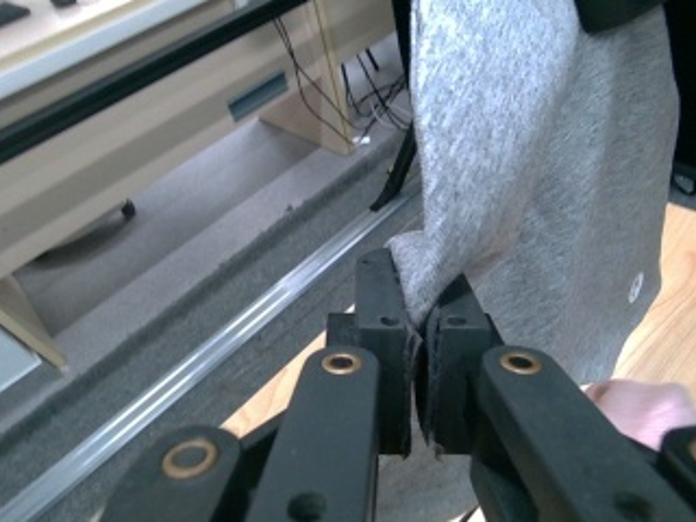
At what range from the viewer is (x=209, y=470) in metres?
0.06

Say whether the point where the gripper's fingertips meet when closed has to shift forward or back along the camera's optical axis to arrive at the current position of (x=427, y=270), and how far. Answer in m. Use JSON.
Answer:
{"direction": "back", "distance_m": 0.022}

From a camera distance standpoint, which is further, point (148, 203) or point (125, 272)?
point (148, 203)

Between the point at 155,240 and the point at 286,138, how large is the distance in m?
0.66

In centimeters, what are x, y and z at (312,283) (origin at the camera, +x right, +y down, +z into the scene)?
(-10.3, 6.5, 135.5)

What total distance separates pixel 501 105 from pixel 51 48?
3.839ft

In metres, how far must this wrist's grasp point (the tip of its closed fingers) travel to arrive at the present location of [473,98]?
0.05

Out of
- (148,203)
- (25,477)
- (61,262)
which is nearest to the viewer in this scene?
(25,477)

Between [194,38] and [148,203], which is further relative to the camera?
[148,203]

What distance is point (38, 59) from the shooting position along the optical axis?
3.159ft

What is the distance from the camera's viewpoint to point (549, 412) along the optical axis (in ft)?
0.20

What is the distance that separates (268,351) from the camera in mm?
1226

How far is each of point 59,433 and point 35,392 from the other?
6.91 inches

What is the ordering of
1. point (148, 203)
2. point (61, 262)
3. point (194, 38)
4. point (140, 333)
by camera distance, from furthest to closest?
point (148, 203), point (61, 262), point (140, 333), point (194, 38)

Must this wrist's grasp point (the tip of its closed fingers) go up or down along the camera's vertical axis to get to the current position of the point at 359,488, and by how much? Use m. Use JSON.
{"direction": "down", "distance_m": 0.016}

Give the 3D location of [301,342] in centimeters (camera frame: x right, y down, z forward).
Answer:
(-12.1, 21.1, 122.3)

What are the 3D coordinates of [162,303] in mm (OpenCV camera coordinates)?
(-555, 127, 1415)

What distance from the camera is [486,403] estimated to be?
0.225 ft

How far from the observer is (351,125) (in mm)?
1775

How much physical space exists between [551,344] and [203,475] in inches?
5.99

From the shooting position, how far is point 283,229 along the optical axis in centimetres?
153.7

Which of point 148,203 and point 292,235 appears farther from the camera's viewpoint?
point 148,203

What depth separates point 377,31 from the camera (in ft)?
5.39

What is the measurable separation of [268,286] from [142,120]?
54.9 cm

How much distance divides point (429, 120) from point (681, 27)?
1.29 metres

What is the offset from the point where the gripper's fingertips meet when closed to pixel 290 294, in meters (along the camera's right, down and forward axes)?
(-0.174, 0.087, 1.223)

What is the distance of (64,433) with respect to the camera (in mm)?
1176
